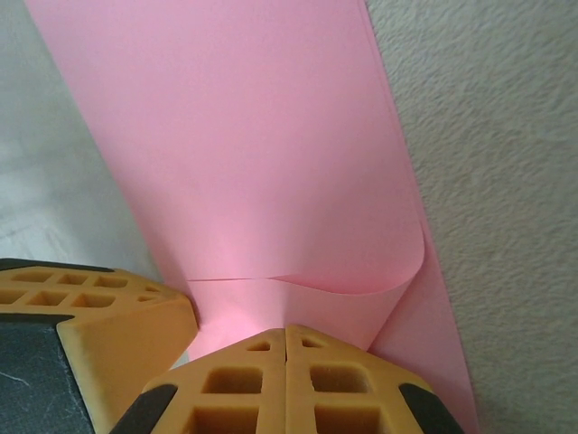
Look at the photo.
From the end effector fingertips to the paper at 244,136 it is 55 millimeters.
